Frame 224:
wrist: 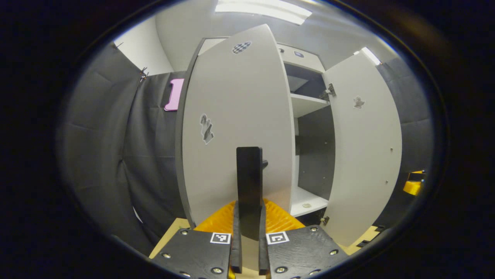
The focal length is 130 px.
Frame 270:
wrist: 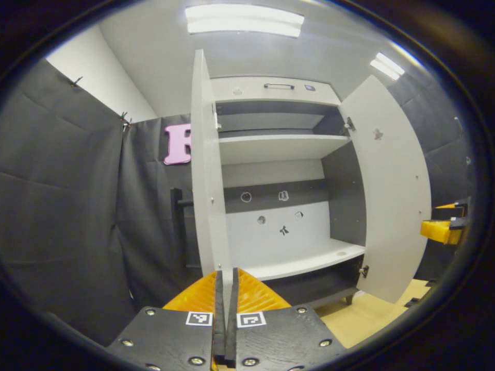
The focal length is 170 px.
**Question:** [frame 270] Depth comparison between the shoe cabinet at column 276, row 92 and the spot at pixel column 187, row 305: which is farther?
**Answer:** The shoe cabinet at column 276, row 92.

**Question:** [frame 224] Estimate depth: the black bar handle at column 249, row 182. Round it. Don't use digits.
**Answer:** Twelve centimetres.

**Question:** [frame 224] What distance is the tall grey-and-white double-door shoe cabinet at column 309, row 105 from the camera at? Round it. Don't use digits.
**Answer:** Forty-three centimetres.

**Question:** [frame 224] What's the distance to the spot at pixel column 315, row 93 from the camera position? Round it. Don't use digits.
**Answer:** Forty-seven centimetres.

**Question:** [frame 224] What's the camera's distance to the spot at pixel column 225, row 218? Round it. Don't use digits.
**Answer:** Ten centimetres.

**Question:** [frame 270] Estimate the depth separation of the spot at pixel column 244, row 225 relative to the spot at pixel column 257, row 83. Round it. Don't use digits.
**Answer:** Eighteen centimetres.

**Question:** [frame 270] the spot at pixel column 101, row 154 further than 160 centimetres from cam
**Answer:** No.

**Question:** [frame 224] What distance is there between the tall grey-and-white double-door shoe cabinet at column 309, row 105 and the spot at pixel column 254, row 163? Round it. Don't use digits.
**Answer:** Forty-four centimetres.

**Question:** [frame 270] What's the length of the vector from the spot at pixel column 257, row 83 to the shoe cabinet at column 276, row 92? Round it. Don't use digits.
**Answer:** Eight centimetres.

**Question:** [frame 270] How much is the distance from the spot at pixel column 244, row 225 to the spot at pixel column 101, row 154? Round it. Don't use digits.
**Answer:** Ninety-four centimetres.

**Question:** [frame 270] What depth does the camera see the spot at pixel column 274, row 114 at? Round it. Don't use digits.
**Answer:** Sixty-one centimetres.

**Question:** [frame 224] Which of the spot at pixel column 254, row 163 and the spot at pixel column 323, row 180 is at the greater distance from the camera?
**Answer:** The spot at pixel column 323, row 180.

